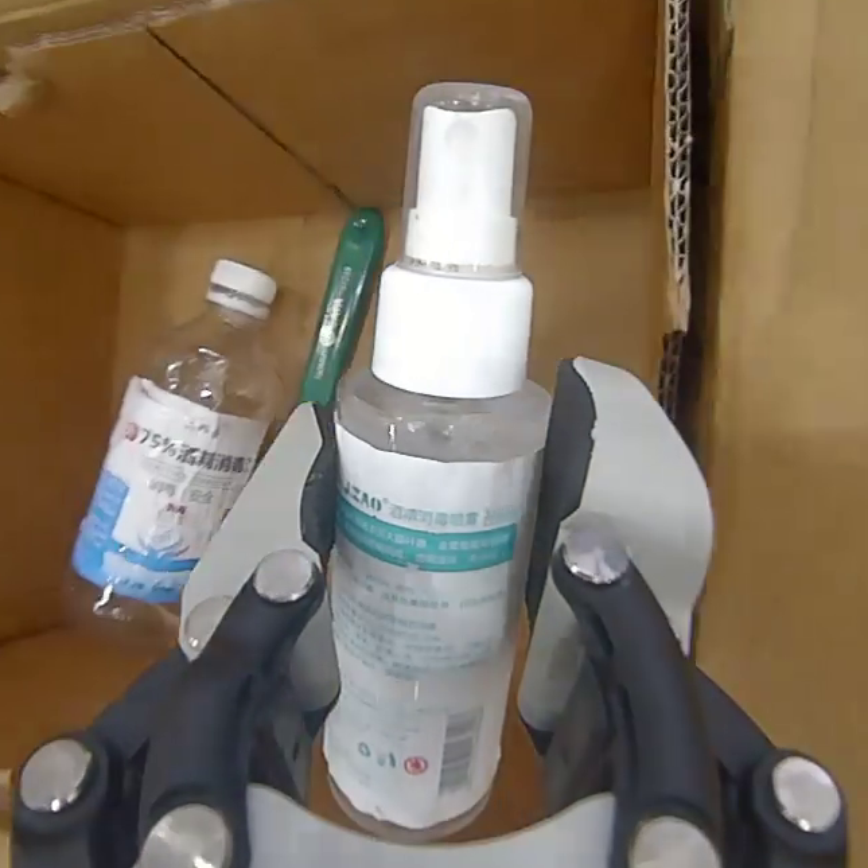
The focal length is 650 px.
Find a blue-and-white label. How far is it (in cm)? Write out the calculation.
Pixel: (152, 494)
Endpoints: (132, 597), (197, 404)
Span in the image = √((197 − 132)² + (597 − 404)²) = 204 px
Real span ≈ 8.7 cm
Distance = focal length × real span / span in the image = 650 × 8.7 / 204 = 27.7 cm
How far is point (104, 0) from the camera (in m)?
0.175
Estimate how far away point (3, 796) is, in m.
0.183
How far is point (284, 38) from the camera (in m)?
0.185
